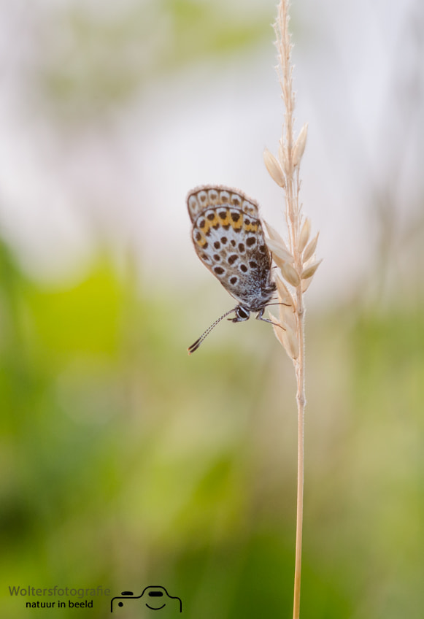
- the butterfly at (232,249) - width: 0.8 cm
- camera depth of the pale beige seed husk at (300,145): 5.9 cm
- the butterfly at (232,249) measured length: 1.6 cm
